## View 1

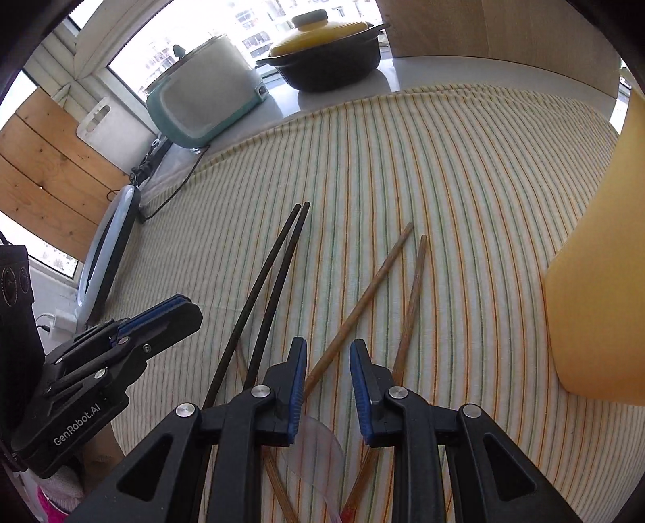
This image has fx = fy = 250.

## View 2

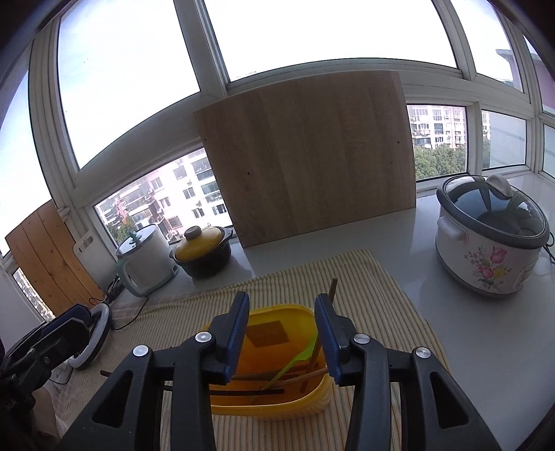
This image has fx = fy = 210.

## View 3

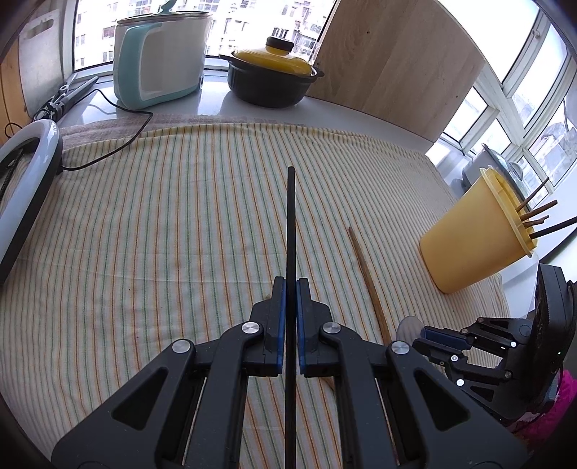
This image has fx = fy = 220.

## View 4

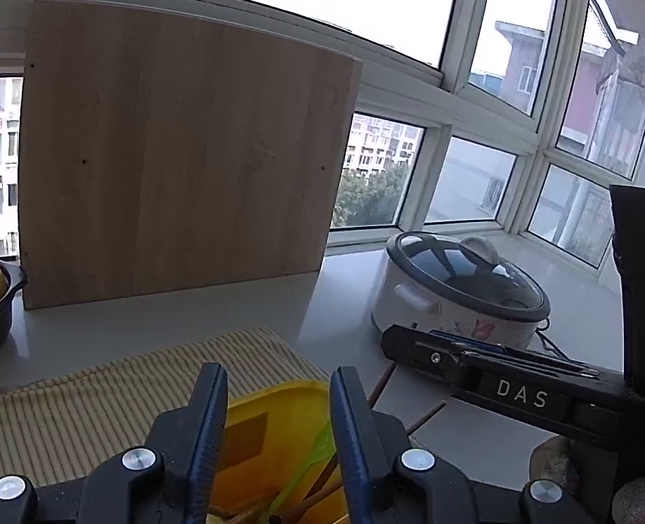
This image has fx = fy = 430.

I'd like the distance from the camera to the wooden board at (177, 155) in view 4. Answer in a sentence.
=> Its depth is about 56.8 centimetres.
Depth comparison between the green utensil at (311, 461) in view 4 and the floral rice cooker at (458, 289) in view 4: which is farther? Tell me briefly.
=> The floral rice cooker, by depth.
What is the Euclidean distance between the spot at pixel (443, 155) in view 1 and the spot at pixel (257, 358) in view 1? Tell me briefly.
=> Around 20.7 centimetres.
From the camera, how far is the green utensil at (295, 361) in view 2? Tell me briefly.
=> Looks like 21.1 centimetres.
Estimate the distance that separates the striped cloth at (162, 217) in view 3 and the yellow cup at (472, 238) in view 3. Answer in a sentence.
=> The distance is about 31.1 centimetres.
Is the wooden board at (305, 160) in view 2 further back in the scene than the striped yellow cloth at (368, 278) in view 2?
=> Yes.
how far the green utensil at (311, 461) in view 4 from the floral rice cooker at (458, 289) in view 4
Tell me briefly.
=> Best guess: 33.1 centimetres.
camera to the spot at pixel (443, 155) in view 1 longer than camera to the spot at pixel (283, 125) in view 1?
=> No.
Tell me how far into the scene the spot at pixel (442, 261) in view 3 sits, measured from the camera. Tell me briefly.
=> Approximately 22.3 centimetres.
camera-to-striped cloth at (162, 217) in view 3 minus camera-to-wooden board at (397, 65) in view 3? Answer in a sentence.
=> Depth difference is -22.1 centimetres.
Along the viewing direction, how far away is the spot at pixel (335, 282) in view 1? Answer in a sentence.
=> The camera is 16.0 centimetres from the spot at pixel (335, 282) in view 1.
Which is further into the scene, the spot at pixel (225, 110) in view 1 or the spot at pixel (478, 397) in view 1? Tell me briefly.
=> The spot at pixel (225, 110) in view 1, I'd say.
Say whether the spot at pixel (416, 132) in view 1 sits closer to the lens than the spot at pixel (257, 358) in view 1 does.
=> No.
